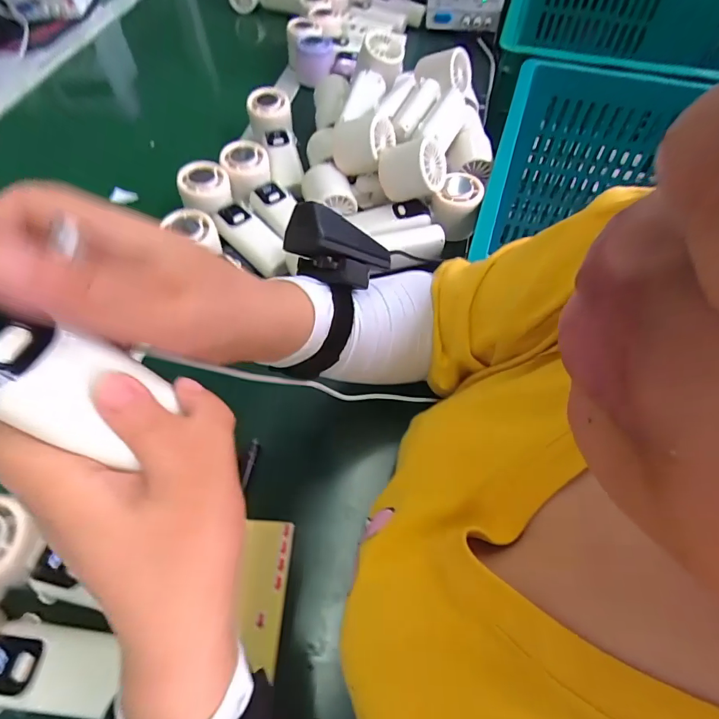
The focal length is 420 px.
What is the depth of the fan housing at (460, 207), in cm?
47.8
